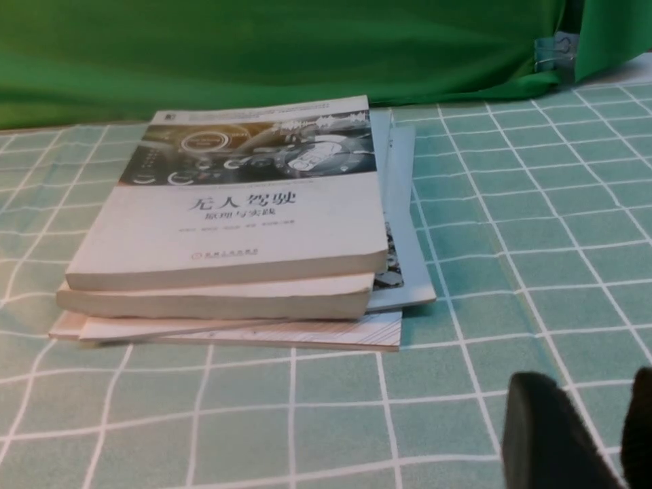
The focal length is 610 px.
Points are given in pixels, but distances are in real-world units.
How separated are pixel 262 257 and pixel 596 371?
0.164m

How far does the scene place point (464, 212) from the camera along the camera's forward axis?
0.385 metres

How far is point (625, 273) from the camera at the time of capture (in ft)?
1.031

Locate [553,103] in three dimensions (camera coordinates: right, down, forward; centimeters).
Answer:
(18.6, -11.5, 49.6)

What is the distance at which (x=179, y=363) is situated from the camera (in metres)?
0.305

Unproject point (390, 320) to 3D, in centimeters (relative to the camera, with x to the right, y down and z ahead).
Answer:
(3.2, 3.8, 30.5)

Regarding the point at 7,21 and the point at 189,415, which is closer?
the point at 189,415

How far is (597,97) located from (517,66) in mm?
71

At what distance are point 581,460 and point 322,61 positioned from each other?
0.472 meters

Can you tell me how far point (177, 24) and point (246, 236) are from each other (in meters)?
0.263

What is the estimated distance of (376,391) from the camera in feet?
0.893

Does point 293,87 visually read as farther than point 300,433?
Yes

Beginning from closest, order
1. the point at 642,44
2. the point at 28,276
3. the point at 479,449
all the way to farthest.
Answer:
the point at 479,449 < the point at 28,276 < the point at 642,44

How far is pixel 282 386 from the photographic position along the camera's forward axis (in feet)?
0.927

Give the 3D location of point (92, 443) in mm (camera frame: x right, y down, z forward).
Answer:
(-100, 85, 271)

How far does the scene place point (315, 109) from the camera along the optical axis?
0.454m

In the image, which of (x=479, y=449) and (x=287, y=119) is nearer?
(x=479, y=449)

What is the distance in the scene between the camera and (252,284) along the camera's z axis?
0.308 m

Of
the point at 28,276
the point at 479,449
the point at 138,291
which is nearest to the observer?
the point at 479,449

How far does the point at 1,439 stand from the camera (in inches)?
11.02

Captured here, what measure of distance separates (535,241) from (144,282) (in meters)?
0.215

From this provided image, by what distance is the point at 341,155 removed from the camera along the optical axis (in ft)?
1.274

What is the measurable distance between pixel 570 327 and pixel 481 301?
0.151 feet
